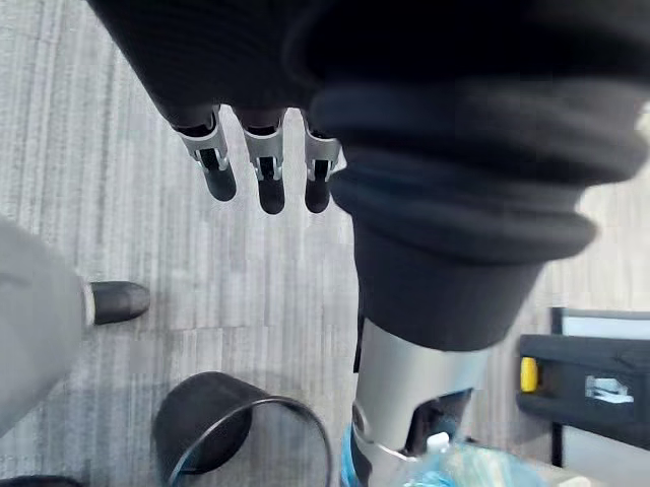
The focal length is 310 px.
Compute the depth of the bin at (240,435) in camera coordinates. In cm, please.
57.8 cm
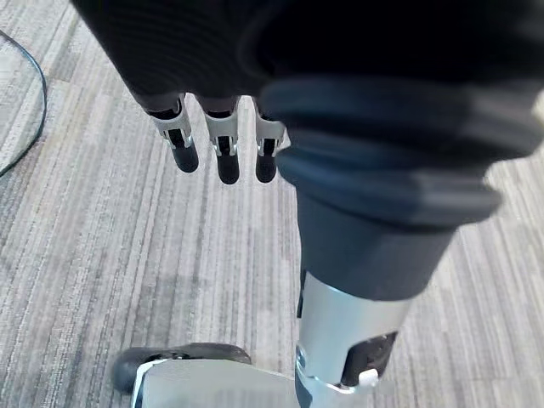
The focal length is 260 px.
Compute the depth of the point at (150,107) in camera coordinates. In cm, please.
11.1 cm
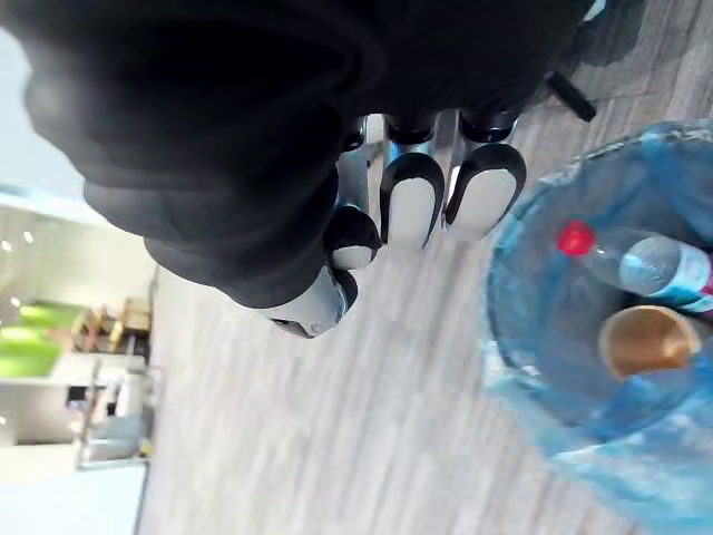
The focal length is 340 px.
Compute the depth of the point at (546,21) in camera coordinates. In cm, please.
6.1 cm
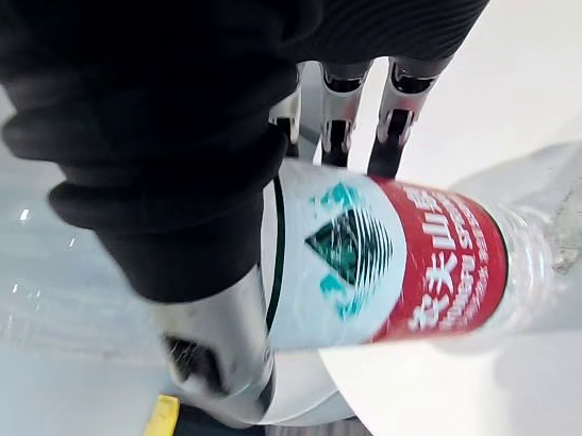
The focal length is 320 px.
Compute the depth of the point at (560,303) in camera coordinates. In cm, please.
16.3 cm
